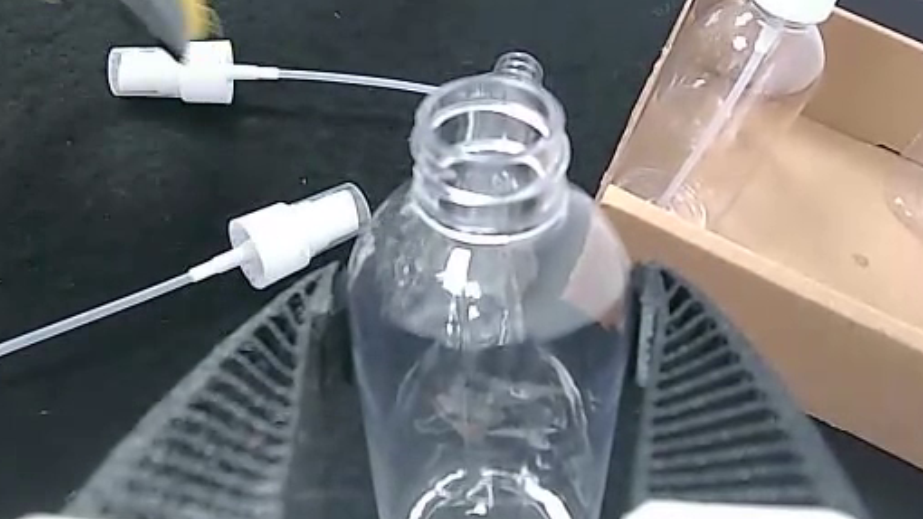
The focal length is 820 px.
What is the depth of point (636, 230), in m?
0.243
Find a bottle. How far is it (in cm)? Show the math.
Location: (489, 268)
Endpoints: (352, 325), (625, 320)
Size in the image = √((625 - 352)² + (325 - 320)²) = 273 px
True size ≈ 3.7 cm
Depth = focal length × true size / size in the image = 820 × 3.7 / 273 = 11.1 cm
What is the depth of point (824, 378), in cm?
26.1
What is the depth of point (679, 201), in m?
0.294
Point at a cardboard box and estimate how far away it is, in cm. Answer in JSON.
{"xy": [907, 340], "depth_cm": 23.6}
